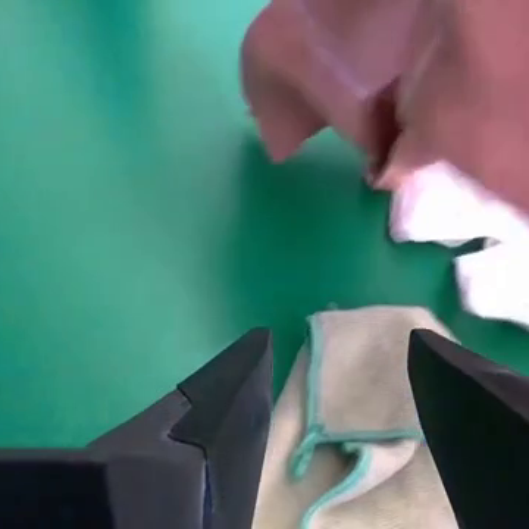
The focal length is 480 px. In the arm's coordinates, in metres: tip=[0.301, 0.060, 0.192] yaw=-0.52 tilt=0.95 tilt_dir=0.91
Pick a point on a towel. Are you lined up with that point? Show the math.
Towel: pixel (350, 478)
Spot straight below the gripper: (257, 482)
Gap right in the image ~ 0.041 m
Gap up in the image ~ -0.004 m
Image right, in the arm's axes = (cos(yaw), sin(yaw)) = (cos(-0.52), sin(-0.52)) = (0.868, -0.497)
Image up, in the arm's axes = (-sin(yaw), cos(yaw)) = (0.497, 0.868)
Move = gap right * image right + gap up * image up = 0.041 * (0.868, -0.497) + (-0.004) * (0.497, 0.868) = (0.034, -0.024) m
New position = tip + move = (0.301, 0.060) + (0.034, -0.024) = (0.335, 0.036) m
Distance to move = sqrt(0.034**2 + (-0.024)**2) = 0.042 m
Lined up (within 0.02 m)? 0.042 >= 0.02, so no
